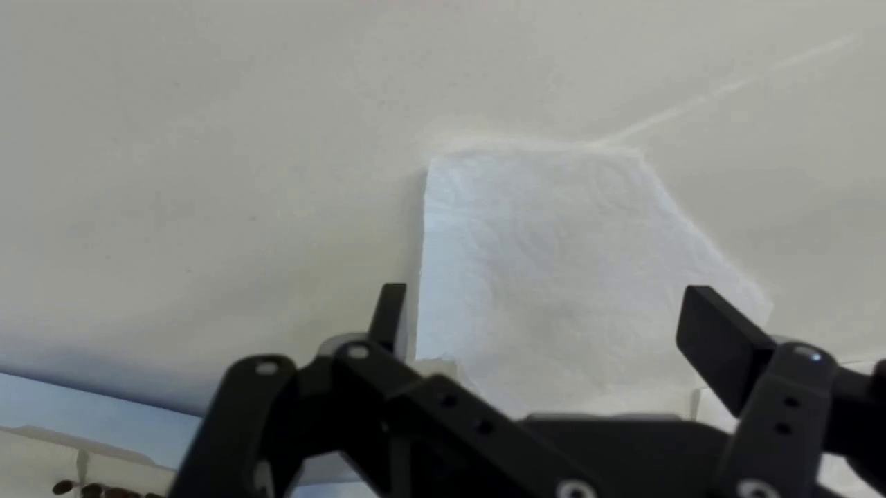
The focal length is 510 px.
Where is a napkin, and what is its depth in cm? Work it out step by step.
Location: (554, 236)
Edge pixels: (419, 281), (754, 281)
Size in pixels = 754 - 419 = 335 px
True size: about 16.1 cm
Distance = focal length * true size / size in pixels = 510 * 16.1 / 335 = 24.5 cm
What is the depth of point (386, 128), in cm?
19.4
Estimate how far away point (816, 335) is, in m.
0.267
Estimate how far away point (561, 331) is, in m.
0.252
